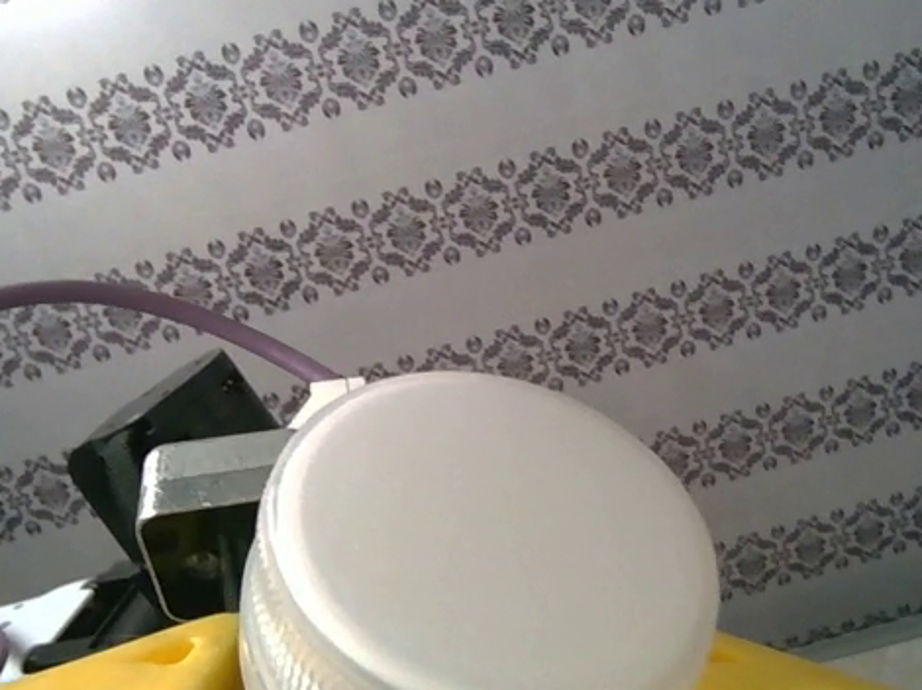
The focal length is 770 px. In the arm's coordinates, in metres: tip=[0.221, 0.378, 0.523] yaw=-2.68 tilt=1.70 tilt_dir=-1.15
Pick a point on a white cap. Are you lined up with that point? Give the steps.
White cap: at (483, 549)
Spot straight below the gripper: (439, 652)
Error right in the picture ≈ 0.010 m
Error up in the picture ≈ -0.021 m (measured in the arm's xy plane; from this camera angle, the point appears above the landing spot)
Picture right, in the arm's axes = (cos(yaw), sin(yaw)) = (cos(-2.68), sin(-2.68)) = (-0.895, -0.445)
Picture up, in the arm's axes = (-sin(yaw), cos(yaw)) = (0.445, -0.895)
Move = error right × picture right + error up × picture up = 0.010 × (-0.895, -0.445) + (-0.021) × (0.445, -0.895) = (-0.018, 0.014) m
New position = tip + move = (0.221, 0.378) + (-0.018, 0.014) = (0.203, 0.392) m
Distance to move = √((-0.018)² + 0.014²) = 0.023 m
Lined up (within 0.02 m)? 0.023 ≥ 0.02, so no
